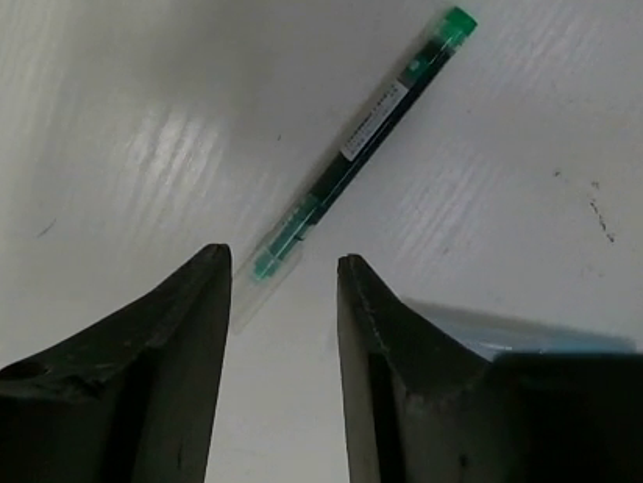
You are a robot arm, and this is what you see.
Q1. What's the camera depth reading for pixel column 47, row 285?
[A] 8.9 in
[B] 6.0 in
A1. A

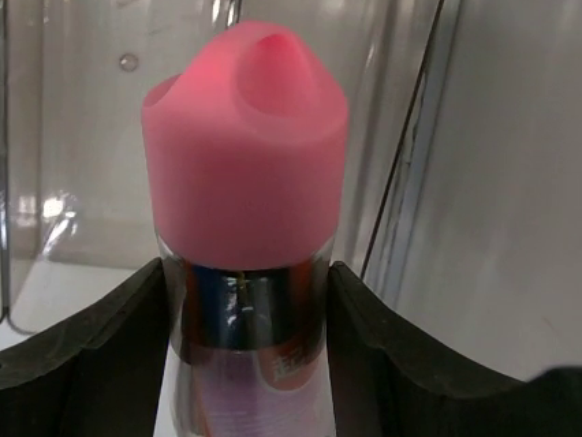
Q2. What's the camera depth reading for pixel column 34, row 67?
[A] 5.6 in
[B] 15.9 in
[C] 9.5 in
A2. C

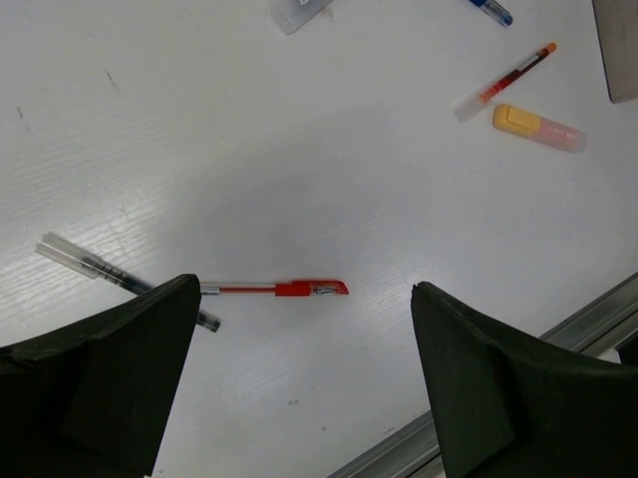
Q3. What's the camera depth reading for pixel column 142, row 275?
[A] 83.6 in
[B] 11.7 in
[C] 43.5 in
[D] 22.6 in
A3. B

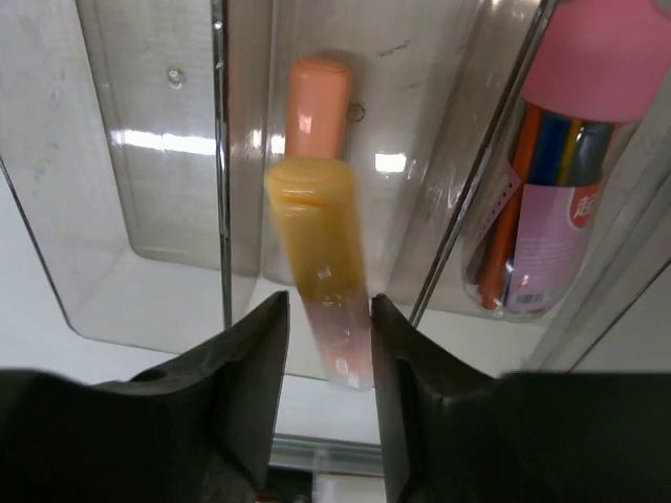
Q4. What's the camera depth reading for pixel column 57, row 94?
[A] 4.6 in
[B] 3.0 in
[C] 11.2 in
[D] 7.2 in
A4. D

